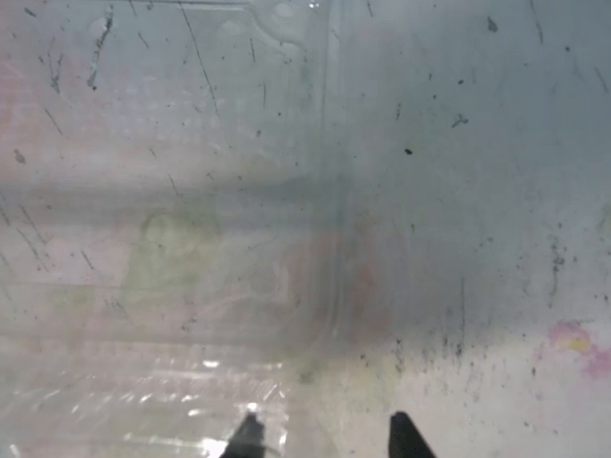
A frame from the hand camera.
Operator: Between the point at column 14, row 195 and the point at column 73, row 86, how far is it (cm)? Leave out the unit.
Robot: 4.5
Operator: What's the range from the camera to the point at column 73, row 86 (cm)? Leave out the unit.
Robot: 13.0
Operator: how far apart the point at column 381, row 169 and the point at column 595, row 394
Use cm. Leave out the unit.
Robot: 11.3
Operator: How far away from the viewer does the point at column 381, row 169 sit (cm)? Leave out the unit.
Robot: 12.4
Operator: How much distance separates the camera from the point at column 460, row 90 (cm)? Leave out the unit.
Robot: 12.1
